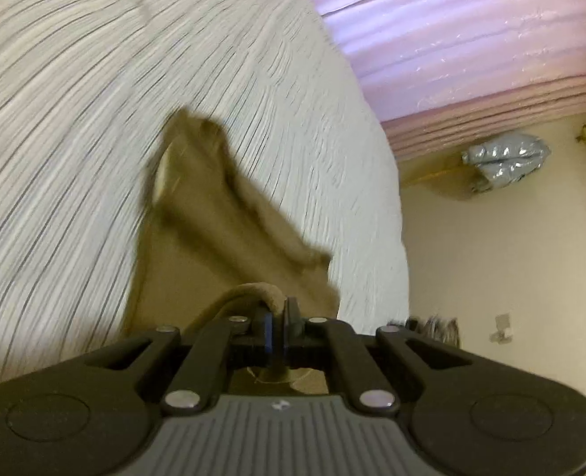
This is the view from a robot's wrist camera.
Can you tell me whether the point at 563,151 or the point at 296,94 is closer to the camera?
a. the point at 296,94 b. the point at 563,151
a. the point at 296,94
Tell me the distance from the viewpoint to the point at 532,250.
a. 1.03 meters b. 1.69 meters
b. 1.69 meters
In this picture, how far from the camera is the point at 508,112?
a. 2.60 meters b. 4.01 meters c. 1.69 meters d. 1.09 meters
c. 1.69 meters
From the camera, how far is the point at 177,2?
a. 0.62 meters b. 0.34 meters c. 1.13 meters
b. 0.34 meters
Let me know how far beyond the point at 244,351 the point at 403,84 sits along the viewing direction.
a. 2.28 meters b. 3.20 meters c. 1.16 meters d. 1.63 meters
d. 1.63 meters
